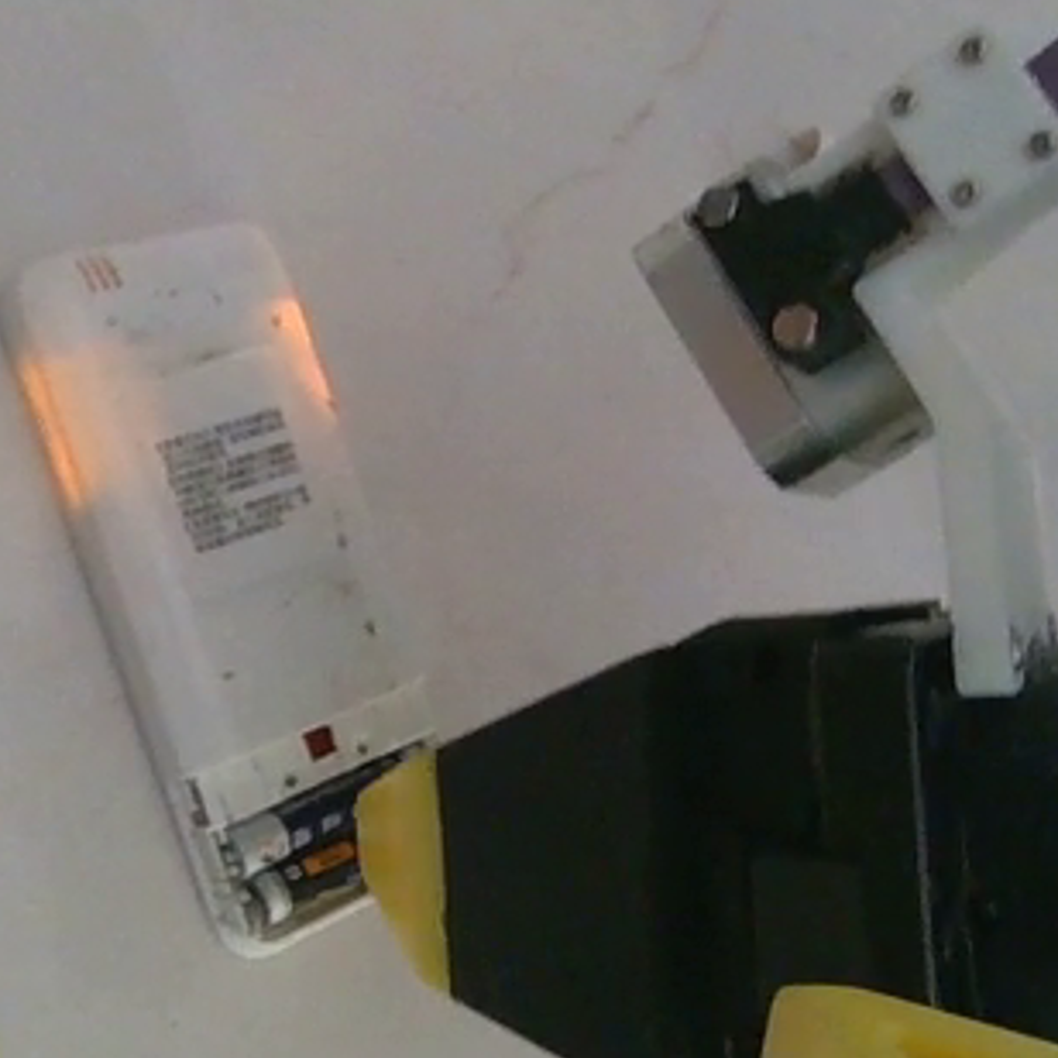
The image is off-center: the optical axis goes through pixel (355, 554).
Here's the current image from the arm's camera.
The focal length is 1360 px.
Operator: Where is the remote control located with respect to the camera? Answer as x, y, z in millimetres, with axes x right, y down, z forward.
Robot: (-21, -2, 237)
